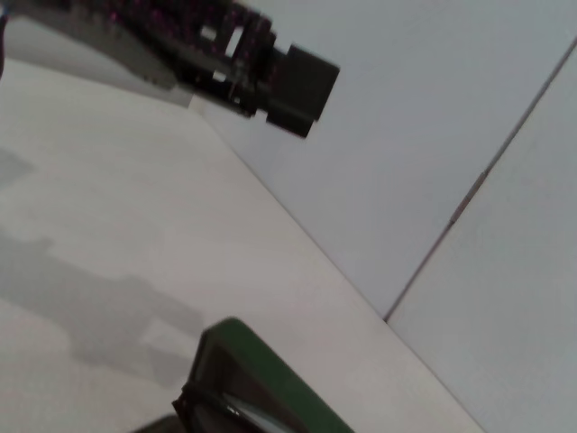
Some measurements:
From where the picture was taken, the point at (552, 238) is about 38.4 cm away.
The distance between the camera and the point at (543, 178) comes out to 39.0 cm.
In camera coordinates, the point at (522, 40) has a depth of 40.5 cm.
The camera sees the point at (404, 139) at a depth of 47.0 cm.
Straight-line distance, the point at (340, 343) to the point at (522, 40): 26.1 cm.
